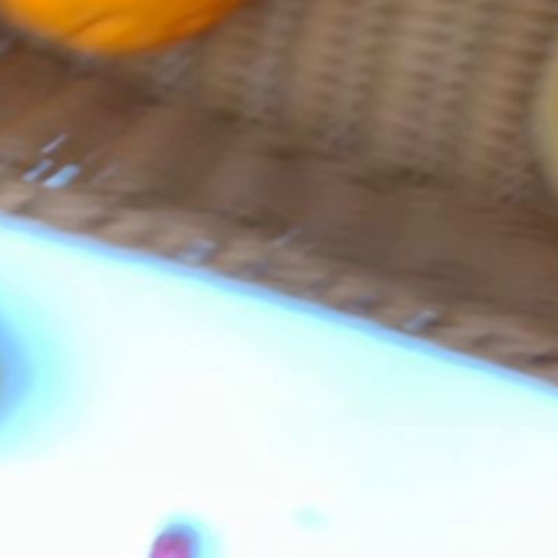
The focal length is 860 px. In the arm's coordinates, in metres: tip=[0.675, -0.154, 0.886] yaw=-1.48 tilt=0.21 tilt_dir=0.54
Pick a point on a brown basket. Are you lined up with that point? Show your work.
Brown basket: pixel (332, 152)
Going straight down, the gripper lands at: (307, 272)
Offset right in the picture ~ 0.006 m
Offset up in the picture ~ 0.037 m
Picture right, in the arm's axes = (cos(yaw), sin(yaw)) = (cos(-1.48), sin(-1.48)) = (0.091, -0.996)
Picture up, in the arm's axes = (-sin(yaw), cos(yaw)) = (0.996, 0.091)
Move = offset right * picture right + offset up * picture up = 0.006 * (0.091, -0.996) + 0.037 * (0.996, 0.091) = (0.037, -0.003) m
Target = tip + move = (0.675, -0.154) + (0.037, -0.003) = (0.712, -0.157) m
Distance to move = sqrt(0.037**2 + (-0.003)**2) = 0.037 m
Lined up (within 0.02 m)? 0.037 >= 0.02, so no
